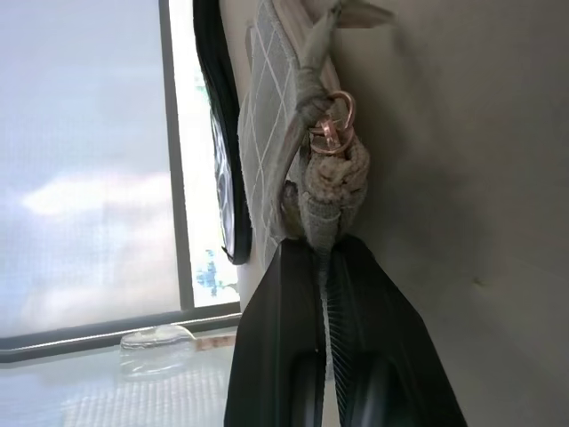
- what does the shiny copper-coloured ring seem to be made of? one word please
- metal
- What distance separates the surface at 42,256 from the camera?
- 77.9 cm.
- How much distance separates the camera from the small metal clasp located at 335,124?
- 7.5 cm.
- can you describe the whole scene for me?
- two black gripper jaws are closed around the end of a grey fabric item with a pale grid pattern, with a copper-coloured ring and a knotted tie near the tips. a plain beige surface fills the right side, and on the left there's a bright window area with a see-through container near it. the view looks turned on its side.
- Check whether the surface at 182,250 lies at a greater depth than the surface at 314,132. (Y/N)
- Y.
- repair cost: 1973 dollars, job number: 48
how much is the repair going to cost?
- 1973 dollars
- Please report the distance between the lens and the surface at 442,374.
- 5.9 cm.
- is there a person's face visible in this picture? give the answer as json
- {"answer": "no"}
